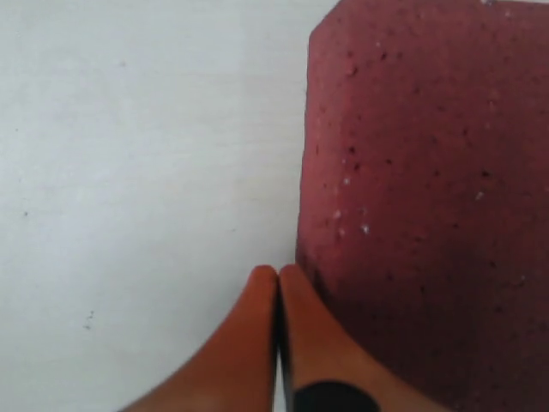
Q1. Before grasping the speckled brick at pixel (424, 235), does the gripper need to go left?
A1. no

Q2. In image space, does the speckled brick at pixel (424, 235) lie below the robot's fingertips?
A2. no

